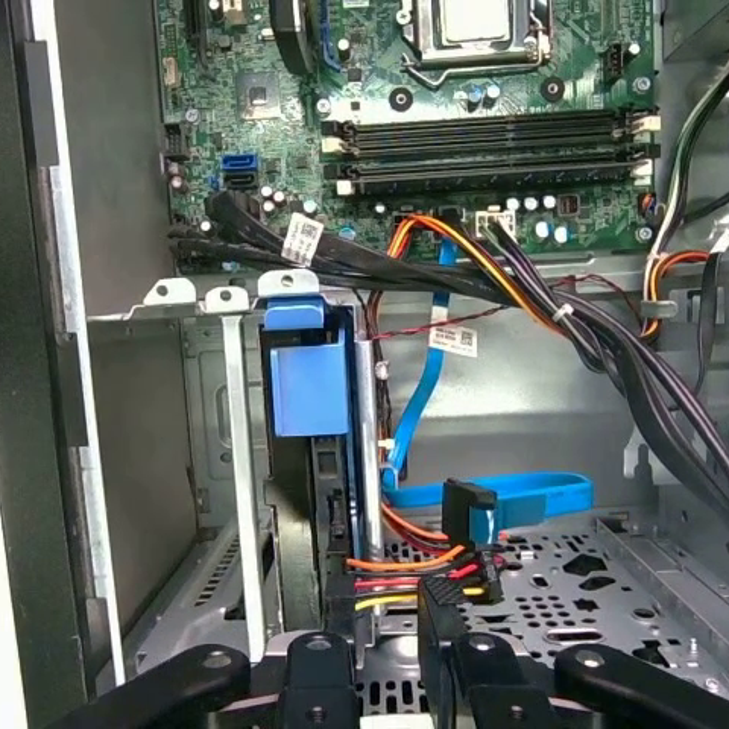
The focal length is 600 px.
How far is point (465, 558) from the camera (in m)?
0.193
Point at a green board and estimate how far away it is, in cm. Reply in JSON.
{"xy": [204, 94], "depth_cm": 30.6}
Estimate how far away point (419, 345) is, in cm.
33.4
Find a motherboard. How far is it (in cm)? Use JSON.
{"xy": [359, 114], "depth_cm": 30.4}
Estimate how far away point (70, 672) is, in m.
0.170
